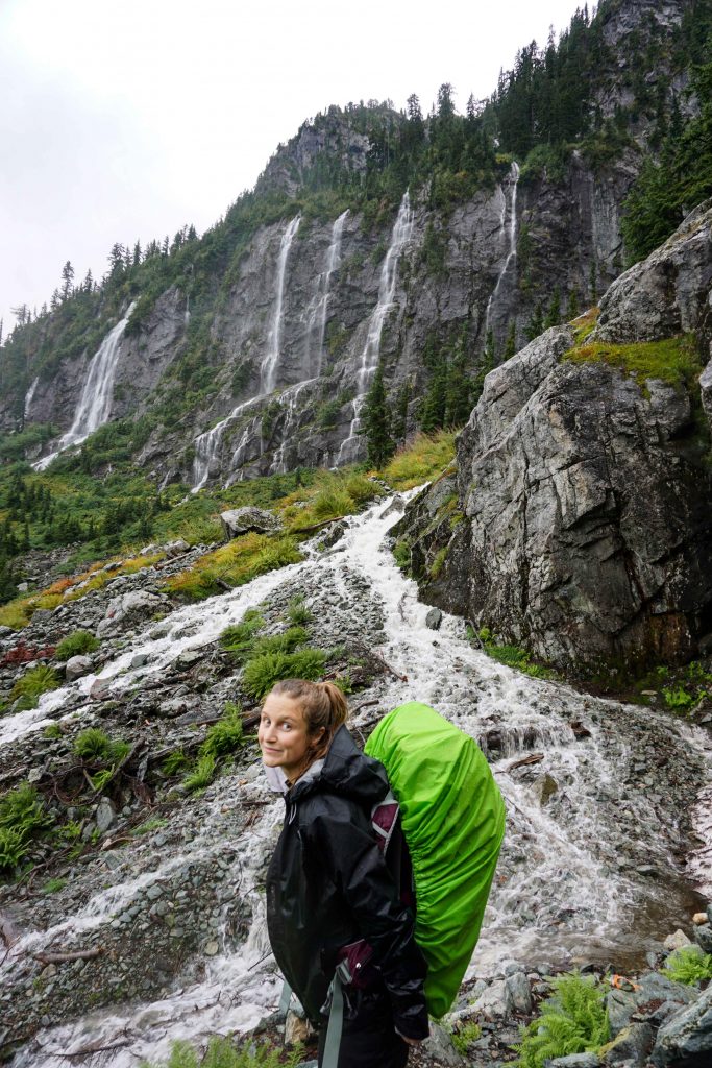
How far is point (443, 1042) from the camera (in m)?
3.12
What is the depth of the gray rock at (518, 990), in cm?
349.4
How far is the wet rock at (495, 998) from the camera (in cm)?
350.0
